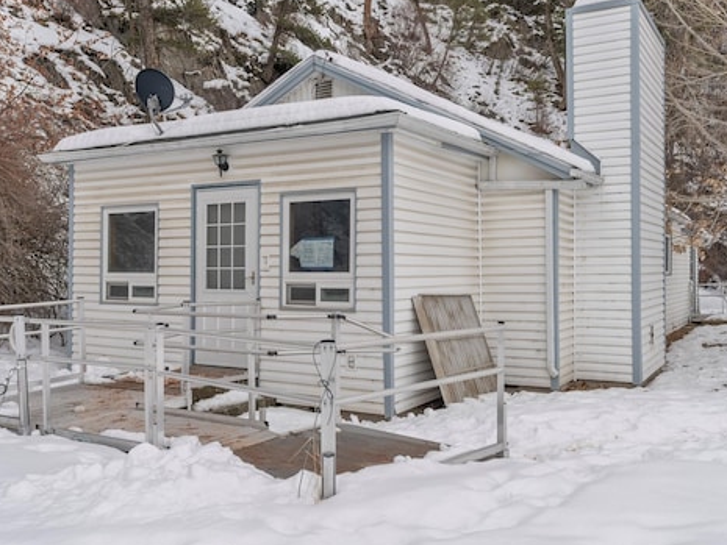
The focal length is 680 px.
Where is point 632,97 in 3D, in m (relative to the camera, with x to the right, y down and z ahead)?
(3.90, -2.54, 9.72)

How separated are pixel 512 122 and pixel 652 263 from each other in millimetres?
22165

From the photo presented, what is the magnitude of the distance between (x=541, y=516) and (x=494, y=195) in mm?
6215

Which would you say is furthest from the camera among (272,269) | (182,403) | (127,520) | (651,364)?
(651,364)

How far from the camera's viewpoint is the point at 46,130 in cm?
1415

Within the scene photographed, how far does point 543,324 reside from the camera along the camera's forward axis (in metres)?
9.16

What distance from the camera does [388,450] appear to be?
5.42 metres

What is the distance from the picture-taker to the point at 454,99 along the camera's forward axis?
1258 inches

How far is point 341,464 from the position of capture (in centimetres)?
506

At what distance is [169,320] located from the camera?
9361mm

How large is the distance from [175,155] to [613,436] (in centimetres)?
637

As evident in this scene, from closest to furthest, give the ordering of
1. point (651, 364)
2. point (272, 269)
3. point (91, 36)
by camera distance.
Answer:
point (272, 269) < point (651, 364) < point (91, 36)

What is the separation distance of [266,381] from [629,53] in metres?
6.91

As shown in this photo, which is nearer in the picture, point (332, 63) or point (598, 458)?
point (598, 458)

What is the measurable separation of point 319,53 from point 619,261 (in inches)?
213

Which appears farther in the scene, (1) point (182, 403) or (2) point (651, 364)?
(2) point (651, 364)

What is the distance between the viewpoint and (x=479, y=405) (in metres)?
7.83

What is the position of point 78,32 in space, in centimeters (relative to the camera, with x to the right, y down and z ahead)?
(-883, -748, 2139)

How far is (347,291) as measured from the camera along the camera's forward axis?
7.87 m

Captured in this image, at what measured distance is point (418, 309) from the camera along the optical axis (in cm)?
785

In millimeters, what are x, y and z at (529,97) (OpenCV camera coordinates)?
(7848, -8288, 31924)

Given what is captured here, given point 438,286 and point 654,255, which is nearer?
point 438,286

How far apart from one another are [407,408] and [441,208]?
8.30 feet
